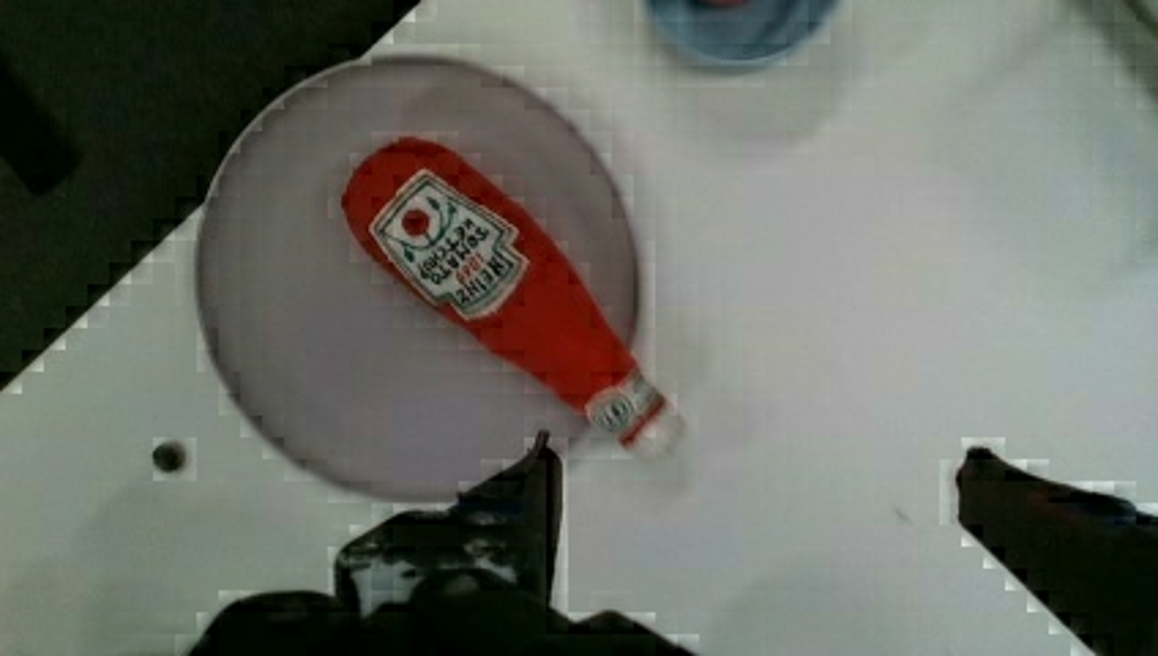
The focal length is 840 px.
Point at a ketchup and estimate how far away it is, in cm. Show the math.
Pixel: (506, 302)
Endpoints: (484, 343), (558, 252)
Apparent size = sqrt((558 - 484)^2 + (343 - 252)^2) = 117 px
Physical size: about 5.9 cm
Depth = focal length * physical size / apparent size = 840 * 5.9 / 117 = 42.4 cm
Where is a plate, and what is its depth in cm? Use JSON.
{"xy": [342, 370], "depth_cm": 44.4}
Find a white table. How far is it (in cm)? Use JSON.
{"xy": [875, 274], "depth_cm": 46.6}
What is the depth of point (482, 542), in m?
0.116
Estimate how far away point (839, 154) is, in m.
0.468
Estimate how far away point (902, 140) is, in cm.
47.2
